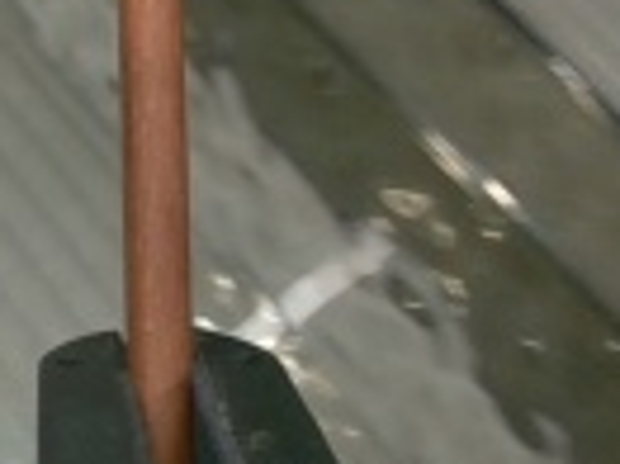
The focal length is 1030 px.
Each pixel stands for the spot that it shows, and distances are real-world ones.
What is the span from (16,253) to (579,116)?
0.385 feet

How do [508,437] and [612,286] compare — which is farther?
[508,437]

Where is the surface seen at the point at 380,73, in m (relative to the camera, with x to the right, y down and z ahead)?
(0.013, -0.031, 0.220)

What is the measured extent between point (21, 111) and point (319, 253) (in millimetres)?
81

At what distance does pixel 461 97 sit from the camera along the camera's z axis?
0.208 m

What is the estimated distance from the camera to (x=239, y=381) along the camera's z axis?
9.4cm

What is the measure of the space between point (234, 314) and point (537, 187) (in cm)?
6.9

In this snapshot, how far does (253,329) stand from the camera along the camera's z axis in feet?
0.764

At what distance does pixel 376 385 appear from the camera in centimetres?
22.9

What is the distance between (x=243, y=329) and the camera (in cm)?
23.3

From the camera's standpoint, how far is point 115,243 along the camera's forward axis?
234 mm

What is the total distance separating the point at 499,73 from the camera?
19.9 cm

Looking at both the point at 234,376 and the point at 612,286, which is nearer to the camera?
the point at 234,376

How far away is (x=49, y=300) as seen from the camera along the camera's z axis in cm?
22.2

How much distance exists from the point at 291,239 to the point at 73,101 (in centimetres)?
6.7

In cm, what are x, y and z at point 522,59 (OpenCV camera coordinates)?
(3.5, -2.9, 19.4)
